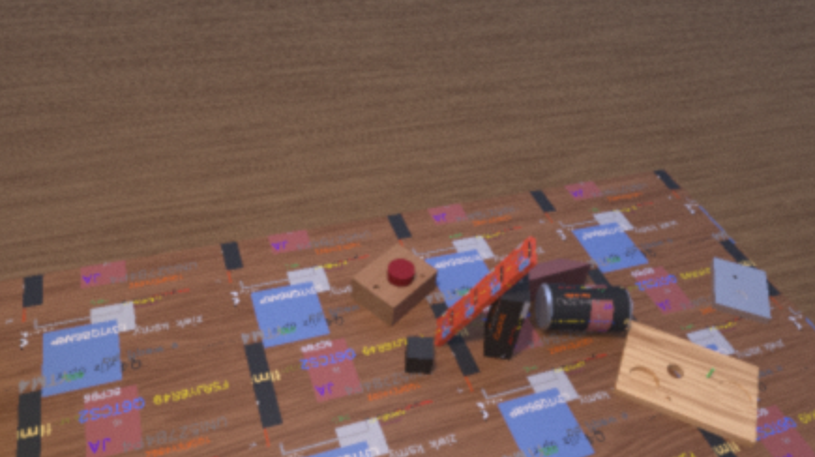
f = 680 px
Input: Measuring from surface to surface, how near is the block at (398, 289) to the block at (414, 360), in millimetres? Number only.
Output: 44
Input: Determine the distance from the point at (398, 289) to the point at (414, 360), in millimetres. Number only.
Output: 111
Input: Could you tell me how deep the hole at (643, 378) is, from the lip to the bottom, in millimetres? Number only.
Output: 10
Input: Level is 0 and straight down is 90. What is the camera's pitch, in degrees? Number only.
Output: 43
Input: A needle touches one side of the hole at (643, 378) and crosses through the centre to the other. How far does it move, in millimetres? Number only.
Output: 41
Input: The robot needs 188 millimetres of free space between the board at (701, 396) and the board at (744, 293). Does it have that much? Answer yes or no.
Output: no
